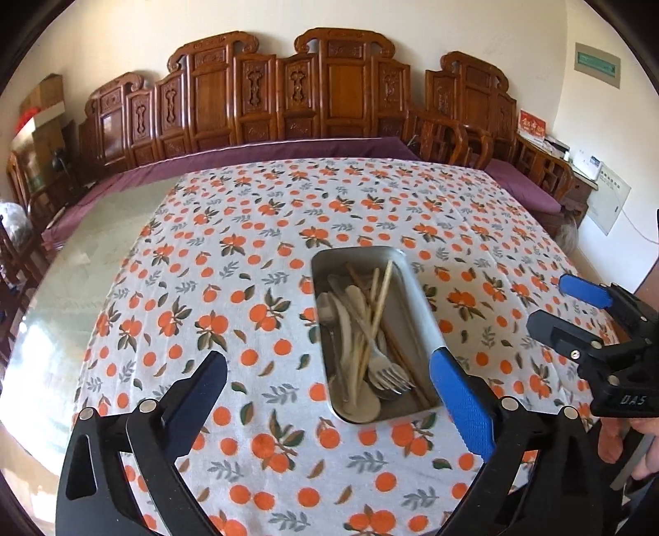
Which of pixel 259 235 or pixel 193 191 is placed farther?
pixel 193 191

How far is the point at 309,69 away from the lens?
0.949 meters

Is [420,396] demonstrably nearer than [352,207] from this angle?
Yes

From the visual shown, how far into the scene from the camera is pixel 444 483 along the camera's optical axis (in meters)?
0.174

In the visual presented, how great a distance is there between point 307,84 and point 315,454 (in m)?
1.409

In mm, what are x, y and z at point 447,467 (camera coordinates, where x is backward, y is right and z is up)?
(-185, 121, -191)

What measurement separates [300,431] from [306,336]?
0.112 metres

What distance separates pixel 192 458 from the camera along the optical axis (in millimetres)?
184

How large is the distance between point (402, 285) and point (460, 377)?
9.83 inches

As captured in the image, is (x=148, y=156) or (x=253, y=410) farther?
(x=148, y=156)

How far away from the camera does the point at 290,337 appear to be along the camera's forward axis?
0.292 meters

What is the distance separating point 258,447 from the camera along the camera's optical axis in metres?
0.203

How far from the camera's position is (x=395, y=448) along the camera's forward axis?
205 millimetres

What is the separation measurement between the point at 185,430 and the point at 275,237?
37.2 cm

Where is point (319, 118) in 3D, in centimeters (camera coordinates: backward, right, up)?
(-110.8, -4.8, 82.6)

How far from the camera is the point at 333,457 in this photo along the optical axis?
0.658ft

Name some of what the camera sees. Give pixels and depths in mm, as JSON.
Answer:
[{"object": "tray", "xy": [416, 288], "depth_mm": 283}, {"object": "fork", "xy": [385, 373], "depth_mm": 248}, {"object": "tablecloth", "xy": [231, 255], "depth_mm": 385}]

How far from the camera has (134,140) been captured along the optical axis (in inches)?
39.02
